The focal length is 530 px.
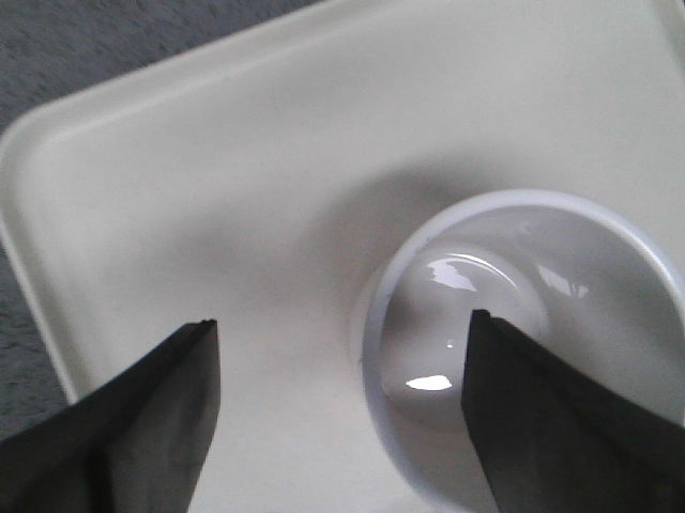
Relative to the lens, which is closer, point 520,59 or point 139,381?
point 139,381

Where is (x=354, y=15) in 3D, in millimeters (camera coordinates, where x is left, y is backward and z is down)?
(-5, -225, -93)

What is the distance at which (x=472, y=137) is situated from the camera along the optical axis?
23.3cm

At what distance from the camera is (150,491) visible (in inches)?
3.10

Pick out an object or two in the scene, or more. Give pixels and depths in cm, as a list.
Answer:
- plate (215, 181): 22.1 cm

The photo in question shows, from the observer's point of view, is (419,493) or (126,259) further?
(126,259)

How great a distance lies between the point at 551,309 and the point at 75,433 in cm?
19.7

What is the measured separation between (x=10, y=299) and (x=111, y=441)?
17.9 centimetres

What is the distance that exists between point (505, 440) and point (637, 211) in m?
0.180

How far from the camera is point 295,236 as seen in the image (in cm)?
22.2

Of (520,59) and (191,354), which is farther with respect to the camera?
(520,59)

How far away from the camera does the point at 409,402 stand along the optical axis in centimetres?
21.9

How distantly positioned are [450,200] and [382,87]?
58mm

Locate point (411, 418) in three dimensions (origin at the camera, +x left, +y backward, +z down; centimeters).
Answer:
(-2.8, -21.6, 7.5)

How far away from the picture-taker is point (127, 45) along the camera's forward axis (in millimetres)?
225

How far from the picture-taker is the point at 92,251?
21.5 cm

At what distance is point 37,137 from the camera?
0.212 m

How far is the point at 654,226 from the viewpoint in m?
0.236
